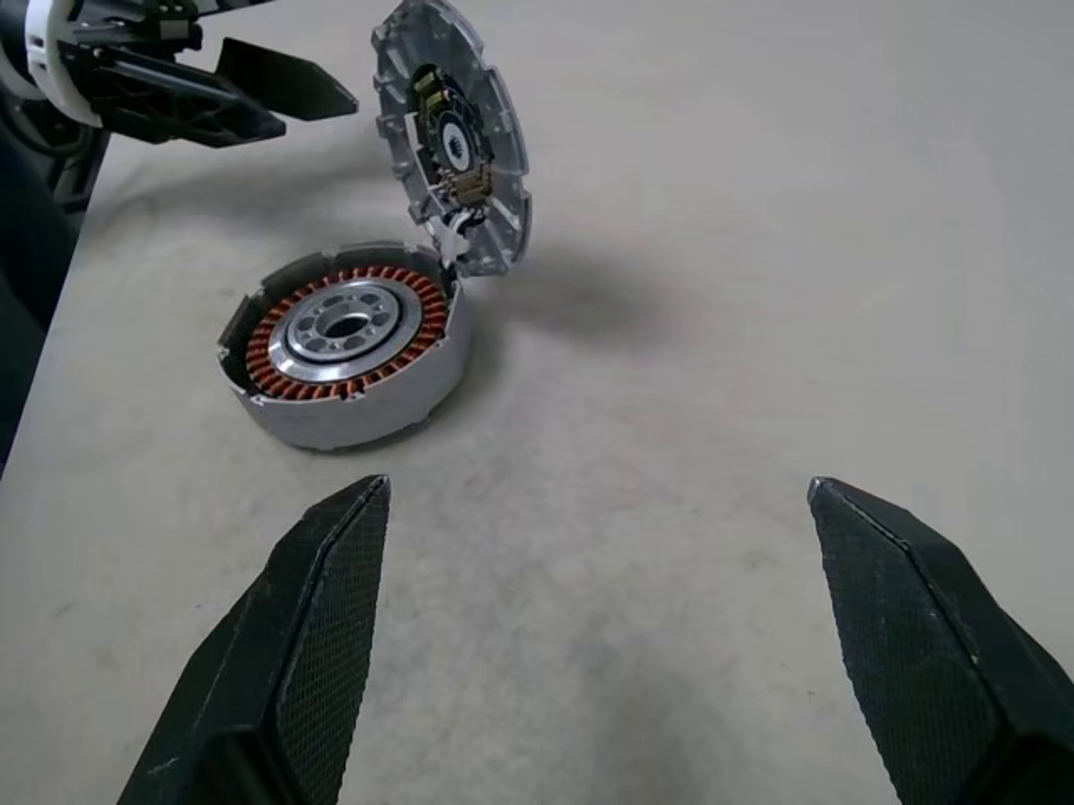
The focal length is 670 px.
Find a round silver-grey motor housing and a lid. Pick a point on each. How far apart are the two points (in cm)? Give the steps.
Round silver-grey motor housing: pixel (348, 344), depth ≈ 21.3 cm
Lid: pixel (448, 124), depth ≈ 20.0 cm
Gap in the image plane ≈ 7.3 cm
Depth gap = 21.3 - 20.0 = 1.3 cm
Distance = √(gap in the image plane² + depth gap²) = √(7.3² + 1.3²) = 7.4 cm
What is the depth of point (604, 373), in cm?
21.8
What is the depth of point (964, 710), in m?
0.067
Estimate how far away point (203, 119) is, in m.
0.259
